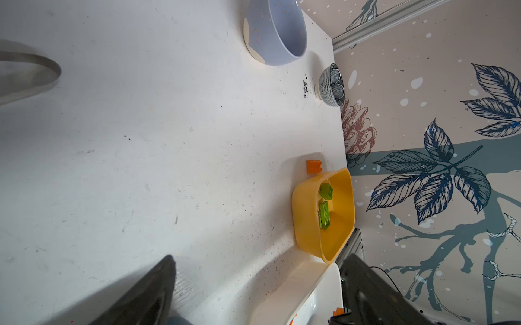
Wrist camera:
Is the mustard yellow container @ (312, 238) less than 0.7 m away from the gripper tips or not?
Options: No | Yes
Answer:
Yes
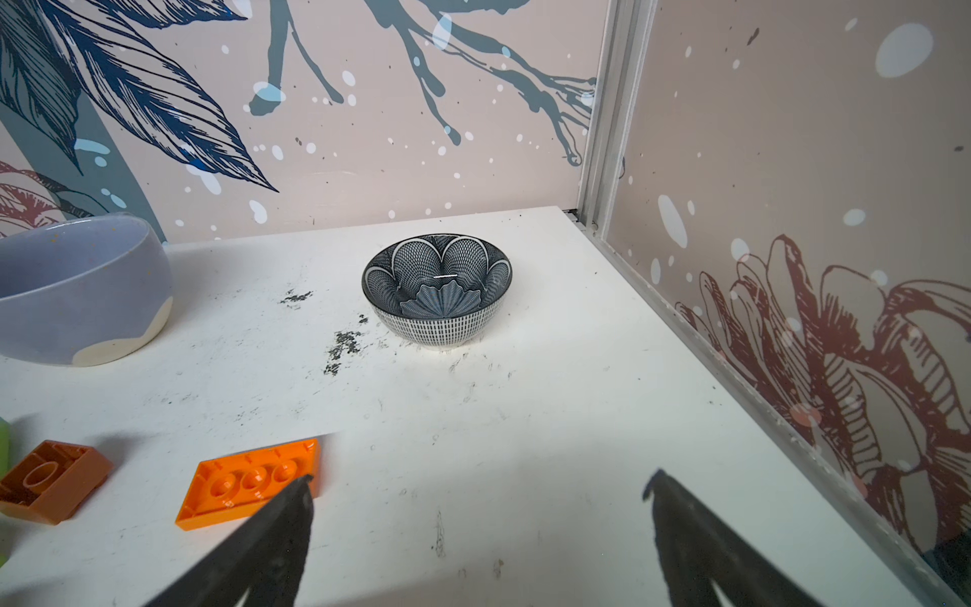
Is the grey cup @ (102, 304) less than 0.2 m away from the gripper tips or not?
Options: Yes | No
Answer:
No
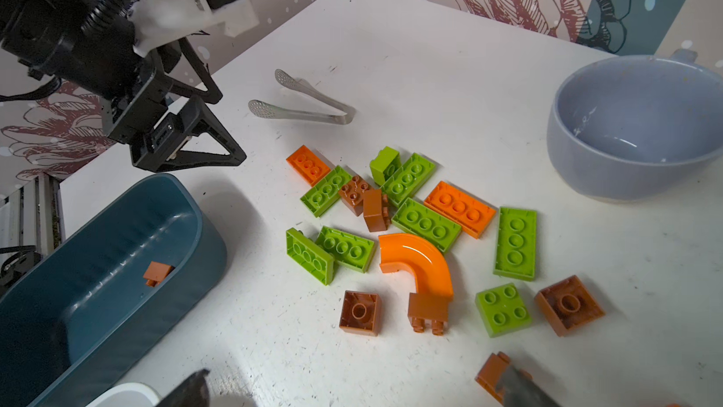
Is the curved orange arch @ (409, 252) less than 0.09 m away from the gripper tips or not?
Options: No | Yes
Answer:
No
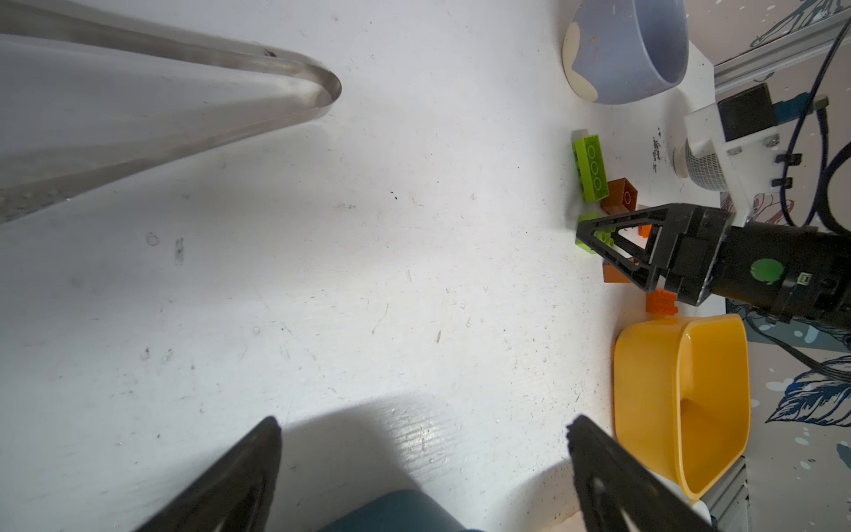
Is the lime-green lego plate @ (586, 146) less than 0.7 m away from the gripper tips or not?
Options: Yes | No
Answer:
Yes
